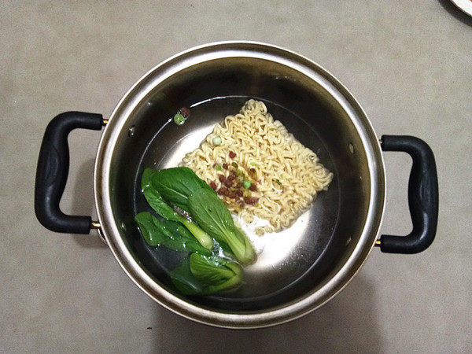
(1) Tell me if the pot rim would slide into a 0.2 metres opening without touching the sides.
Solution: No
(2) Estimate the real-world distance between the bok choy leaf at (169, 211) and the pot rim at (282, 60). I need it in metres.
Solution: Approximately 0.174 metres
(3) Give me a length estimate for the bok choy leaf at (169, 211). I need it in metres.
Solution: Approximately 0.092 metres
